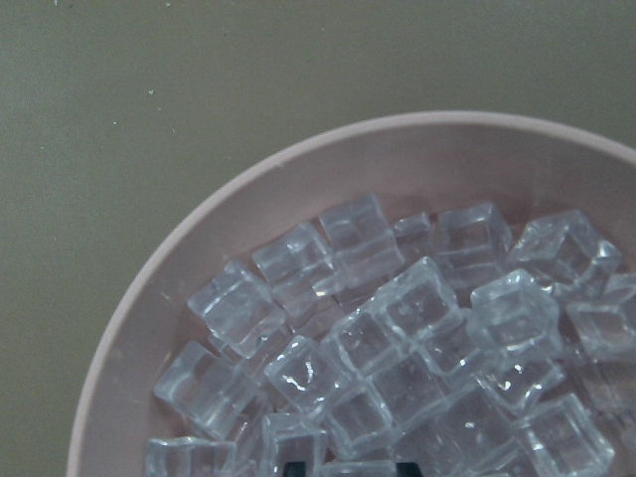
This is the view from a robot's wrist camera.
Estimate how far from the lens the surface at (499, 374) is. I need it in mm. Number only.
156

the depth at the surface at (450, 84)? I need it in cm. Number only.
22.4

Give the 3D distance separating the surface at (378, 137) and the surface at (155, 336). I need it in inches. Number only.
3.5

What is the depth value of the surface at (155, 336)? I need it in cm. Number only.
14.2

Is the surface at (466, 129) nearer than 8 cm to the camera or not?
no

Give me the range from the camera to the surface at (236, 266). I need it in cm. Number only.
15.6

